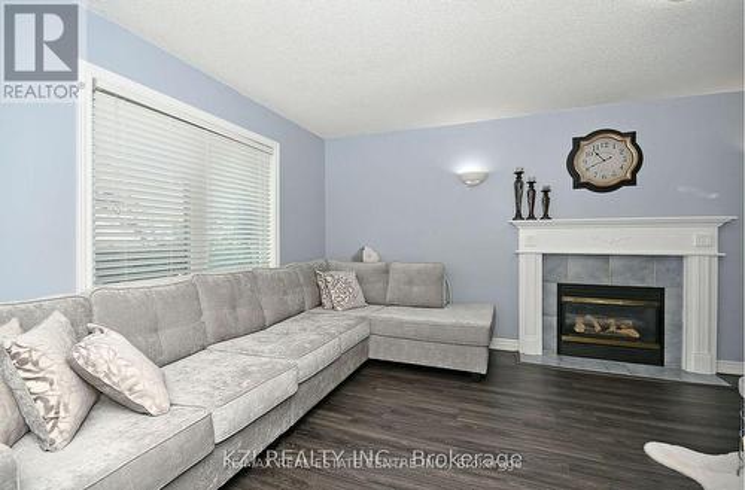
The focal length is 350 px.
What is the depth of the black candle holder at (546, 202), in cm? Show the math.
Edges: (546, 185), (545, 219)
True size ~ 36.6 cm
Size in the image = sqrt((546 - 545)**2 + (219 - 185)**2) = 34 px
Depth = focal length * true size / size in the image = 350 * 36.6 / 34 = 376.8 cm
